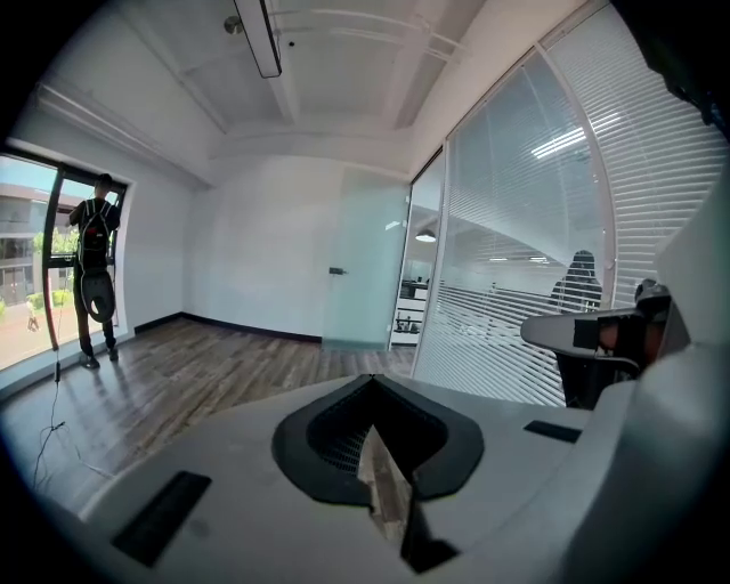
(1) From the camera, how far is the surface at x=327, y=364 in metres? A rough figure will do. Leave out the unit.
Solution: 1.7
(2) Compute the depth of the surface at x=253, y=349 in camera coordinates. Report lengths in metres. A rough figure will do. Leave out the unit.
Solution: 1.7
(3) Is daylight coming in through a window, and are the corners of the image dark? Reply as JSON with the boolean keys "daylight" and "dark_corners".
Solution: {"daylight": true, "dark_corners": true}
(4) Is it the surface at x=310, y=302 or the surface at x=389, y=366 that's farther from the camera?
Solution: surface at x=310, y=302
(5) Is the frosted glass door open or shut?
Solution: Open
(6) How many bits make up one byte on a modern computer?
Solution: Eight
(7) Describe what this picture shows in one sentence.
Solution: A wide-angle view of a mostly empty white room with a wood-look floor, where a person wearing a backpack-like rig stands by the window, with a glass door, a wall of blinds and part of a pale device in the foreground.
